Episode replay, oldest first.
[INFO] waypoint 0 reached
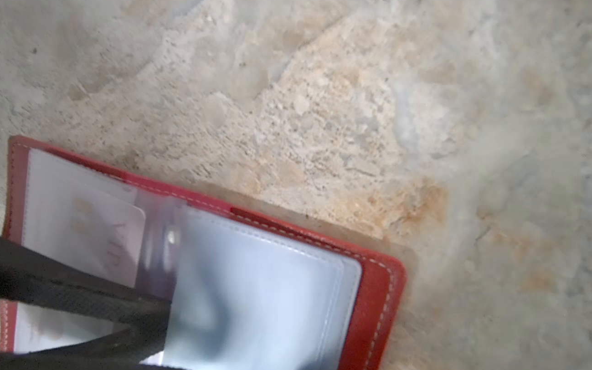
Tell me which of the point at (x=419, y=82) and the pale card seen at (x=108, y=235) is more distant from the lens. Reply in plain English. In terms of distance to the camera, between the point at (x=419, y=82) and the pale card seen at (x=108, y=235) the larger belongs to the pale card seen at (x=108, y=235).
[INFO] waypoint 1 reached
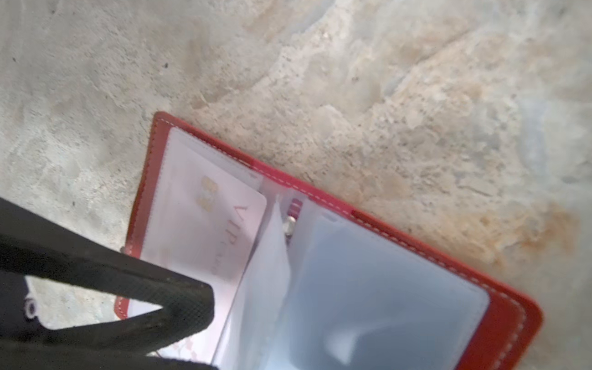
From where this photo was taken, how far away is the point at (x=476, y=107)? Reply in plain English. From the lens, the point at (x=476, y=107) is about 3.5 inches away.
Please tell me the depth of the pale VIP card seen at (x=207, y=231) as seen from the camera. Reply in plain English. The pale VIP card seen at (x=207, y=231) has a depth from the camera of 5.5 inches.
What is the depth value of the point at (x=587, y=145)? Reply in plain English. Along the camera's viewing axis, the point at (x=587, y=145) is 3.0 inches out.
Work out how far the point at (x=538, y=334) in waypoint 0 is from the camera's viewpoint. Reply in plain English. The camera depth at the point at (x=538, y=334) in waypoint 0 is 3.0 inches.
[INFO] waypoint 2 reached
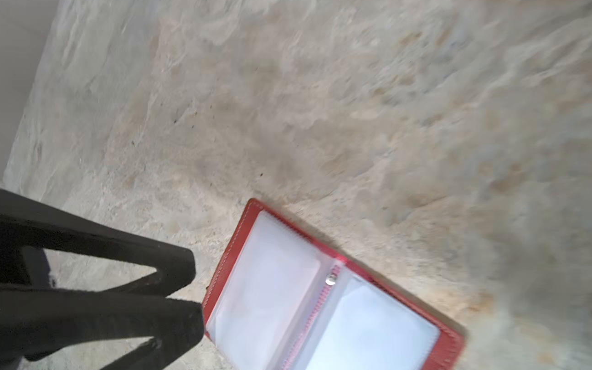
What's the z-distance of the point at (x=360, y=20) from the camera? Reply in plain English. The camera sees the point at (x=360, y=20) at a depth of 8.7 inches.
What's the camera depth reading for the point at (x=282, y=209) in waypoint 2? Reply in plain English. The estimated depth of the point at (x=282, y=209) in waypoint 2 from the camera is 8.8 inches.
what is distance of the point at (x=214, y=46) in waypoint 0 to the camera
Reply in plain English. The z-distance from the camera to the point at (x=214, y=46) in waypoint 0 is 4.3 inches.
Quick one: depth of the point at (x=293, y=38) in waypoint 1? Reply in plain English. The distance from the camera to the point at (x=293, y=38) in waypoint 1 is 4.7 inches.
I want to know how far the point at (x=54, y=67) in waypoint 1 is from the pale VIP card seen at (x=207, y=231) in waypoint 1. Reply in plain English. Taking depth into account, the point at (x=54, y=67) in waypoint 1 and the pale VIP card seen at (x=207, y=231) in waypoint 1 are 6.2 inches apart.
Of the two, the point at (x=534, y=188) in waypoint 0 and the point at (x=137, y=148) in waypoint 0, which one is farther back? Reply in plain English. Seen from the camera, of the point at (x=534, y=188) in waypoint 0 and the point at (x=137, y=148) in waypoint 0 the further one is the point at (x=137, y=148) in waypoint 0.
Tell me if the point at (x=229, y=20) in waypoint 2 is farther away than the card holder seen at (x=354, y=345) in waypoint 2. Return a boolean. True
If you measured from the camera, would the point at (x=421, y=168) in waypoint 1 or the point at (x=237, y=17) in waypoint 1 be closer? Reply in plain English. Comparing how far the point at (x=421, y=168) in waypoint 1 and the point at (x=237, y=17) in waypoint 1 are from the camera, the nearer is the point at (x=421, y=168) in waypoint 1.
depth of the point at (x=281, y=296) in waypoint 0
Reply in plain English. The point at (x=281, y=296) in waypoint 0 appears at a camera distance of 3.9 inches.
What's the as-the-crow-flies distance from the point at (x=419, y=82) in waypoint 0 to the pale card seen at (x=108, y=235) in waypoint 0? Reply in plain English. The actual distance between the point at (x=419, y=82) in waypoint 0 and the pale card seen at (x=108, y=235) in waypoint 0 is close to 4.8 inches.
